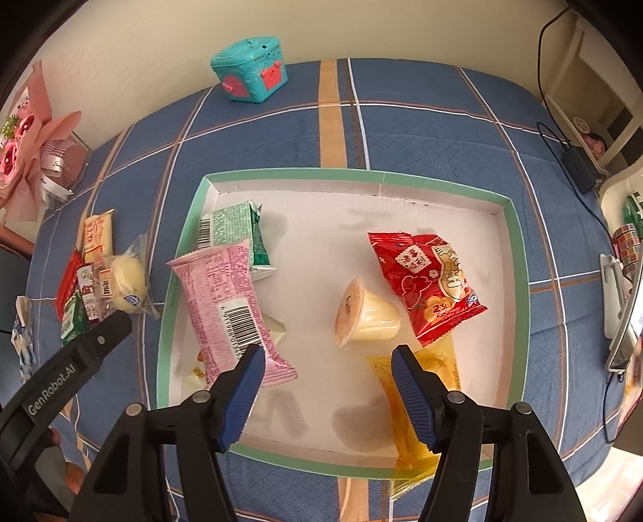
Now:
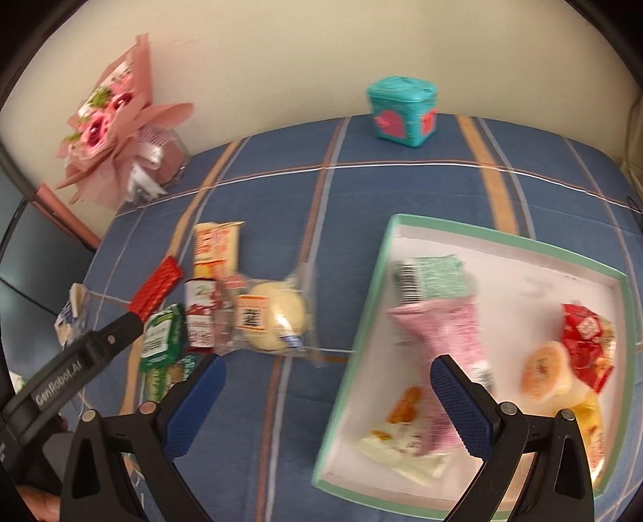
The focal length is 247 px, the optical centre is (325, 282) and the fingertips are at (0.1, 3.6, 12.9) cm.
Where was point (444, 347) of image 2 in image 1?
[192, 289]
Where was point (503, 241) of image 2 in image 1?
[316, 176]
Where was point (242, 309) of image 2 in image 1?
[101, 282]
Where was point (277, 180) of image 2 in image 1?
[144, 163]
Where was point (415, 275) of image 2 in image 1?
[209, 227]
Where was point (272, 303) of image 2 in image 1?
[115, 273]
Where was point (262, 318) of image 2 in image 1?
[110, 286]
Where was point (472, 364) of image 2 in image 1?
[219, 303]
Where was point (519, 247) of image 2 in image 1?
[333, 179]
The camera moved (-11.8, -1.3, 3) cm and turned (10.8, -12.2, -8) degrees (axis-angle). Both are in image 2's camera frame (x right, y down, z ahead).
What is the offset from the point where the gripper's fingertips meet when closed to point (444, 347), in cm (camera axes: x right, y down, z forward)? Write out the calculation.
In image 1: (192, 289)
Lens distortion: too large to triangulate
Estimated depth ≈ 12.0 cm
Right of the camera ≈ 6.4 cm
Down from the camera ≈ 3.5 cm
From the fingertips = (right, down, depth) − fingertips = (6.4, 3.5, 12.0) − (0.1, 3.6, 12.9) = (6.3, -0.1, -0.9) cm
If I closed now, would that point be between the fingertips? no
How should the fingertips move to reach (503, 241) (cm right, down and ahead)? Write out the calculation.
In image 1: (316, 176)
Lens distortion: too large to triangulate
Estimated depth ≈ 17.7 cm
Right of the camera ≈ 15.8 cm
Down from the camera ≈ -3.7 cm
From the fingertips = (right, down, depth) − fingertips = (15.8, -3.7, 17.7) − (0.1, 3.6, 12.9) = (15.7, -7.3, 4.8) cm
If I closed now, would that point be between the fingertips? no
